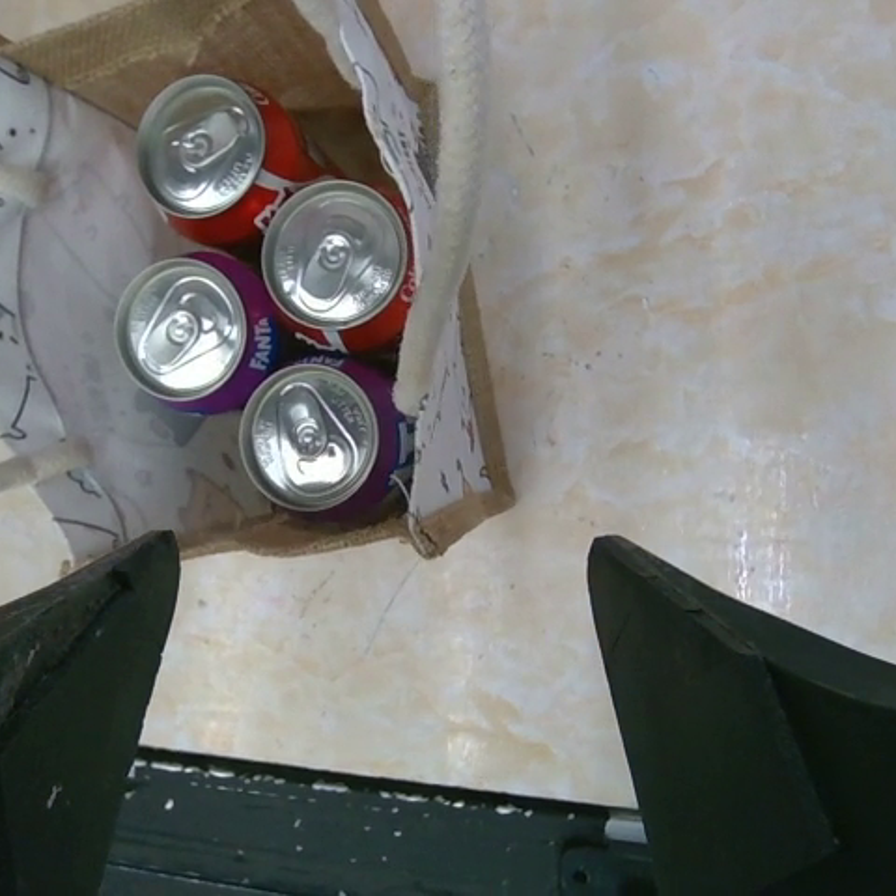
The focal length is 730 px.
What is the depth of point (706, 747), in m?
0.096
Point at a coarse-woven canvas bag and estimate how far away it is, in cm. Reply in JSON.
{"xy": [60, 224], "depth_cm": 30.0}
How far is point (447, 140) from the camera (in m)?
0.140
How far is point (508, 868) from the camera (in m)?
0.369
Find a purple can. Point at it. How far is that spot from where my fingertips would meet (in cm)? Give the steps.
Where the fingertips would meet: at (384, 553), depth ≈ 14.9 cm
Purple can: at (198, 331), depth ≈ 27.7 cm
Forward = object depth − fingertip depth = 27.7 − 14.9 = 12.8 cm
Right of the fingertips ≈ -7.4 cm
Down from the fingertips ≈ -6.7 cm
Straight-line distance = √(forward² + right² + down²) = √(12.8² + (-7.4)² + (-6.7)²) = 16.2 cm
